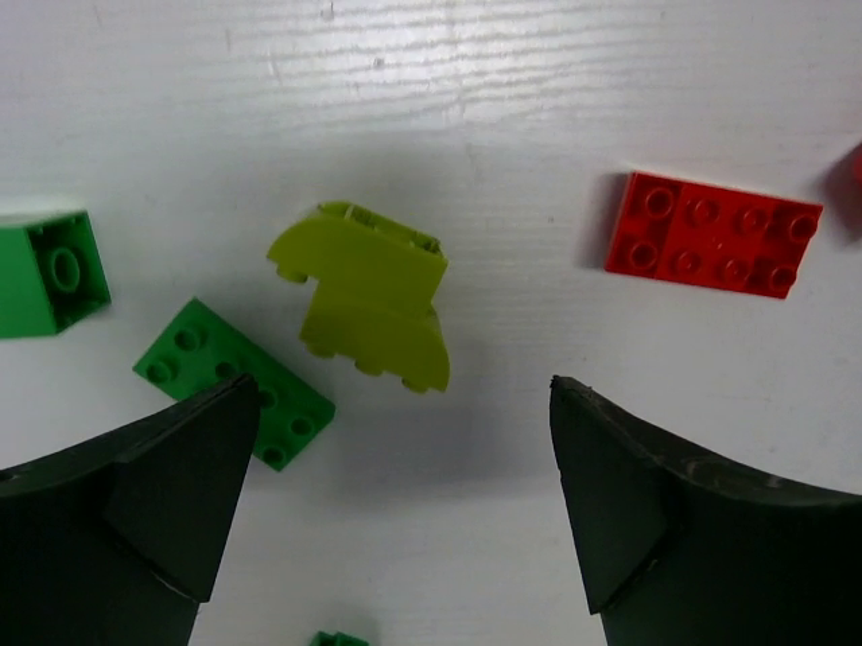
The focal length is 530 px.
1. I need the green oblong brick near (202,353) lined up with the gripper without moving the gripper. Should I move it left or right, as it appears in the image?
Right.
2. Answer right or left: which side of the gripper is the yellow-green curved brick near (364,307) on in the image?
Left.
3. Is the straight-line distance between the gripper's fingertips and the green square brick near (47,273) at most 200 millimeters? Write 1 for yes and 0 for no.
1
